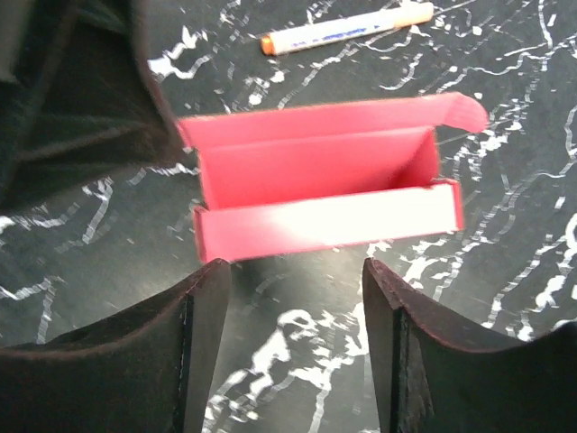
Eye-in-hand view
The separation between the fingertips and the white pen measures 0.172 m.
